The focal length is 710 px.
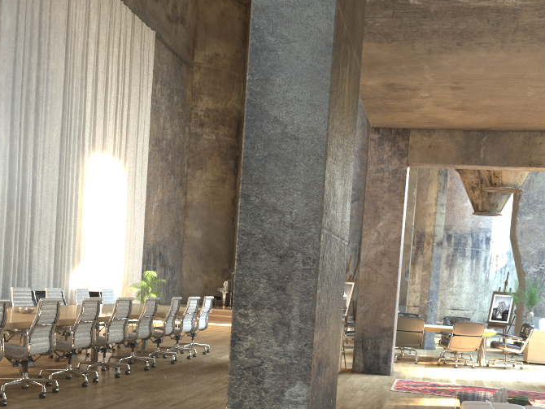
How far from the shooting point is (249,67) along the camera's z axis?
3876mm

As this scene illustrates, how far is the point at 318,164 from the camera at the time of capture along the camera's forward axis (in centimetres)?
373

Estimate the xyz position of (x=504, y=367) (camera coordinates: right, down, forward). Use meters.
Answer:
(4.44, 3.08, 13.22)

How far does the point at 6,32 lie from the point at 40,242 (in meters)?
4.45

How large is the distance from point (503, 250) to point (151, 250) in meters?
11.8

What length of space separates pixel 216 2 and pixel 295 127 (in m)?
24.8

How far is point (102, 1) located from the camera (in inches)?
779

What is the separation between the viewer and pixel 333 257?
4142mm

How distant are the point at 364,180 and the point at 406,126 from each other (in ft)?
50.1

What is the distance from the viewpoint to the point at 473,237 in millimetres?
23998

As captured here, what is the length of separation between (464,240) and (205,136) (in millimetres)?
10025

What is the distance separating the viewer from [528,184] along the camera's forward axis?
17054 mm

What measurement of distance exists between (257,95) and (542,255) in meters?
14.5

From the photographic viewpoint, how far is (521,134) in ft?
36.0

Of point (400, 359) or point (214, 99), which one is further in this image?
point (214, 99)

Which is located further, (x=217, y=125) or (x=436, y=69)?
(x=217, y=125)

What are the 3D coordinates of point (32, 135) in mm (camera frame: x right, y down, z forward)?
(-5317, -1476, 16558)

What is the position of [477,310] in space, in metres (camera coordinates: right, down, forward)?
(6.95, 3.52, 23.77)

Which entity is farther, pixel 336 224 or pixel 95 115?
pixel 95 115

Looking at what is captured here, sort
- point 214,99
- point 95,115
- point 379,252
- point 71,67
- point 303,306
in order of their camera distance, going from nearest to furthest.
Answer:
1. point 303,306
2. point 379,252
3. point 71,67
4. point 95,115
5. point 214,99

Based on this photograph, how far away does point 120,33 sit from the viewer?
2085 cm

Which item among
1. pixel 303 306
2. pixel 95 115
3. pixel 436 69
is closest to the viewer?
pixel 303 306

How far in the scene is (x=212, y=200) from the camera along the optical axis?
27.0 m
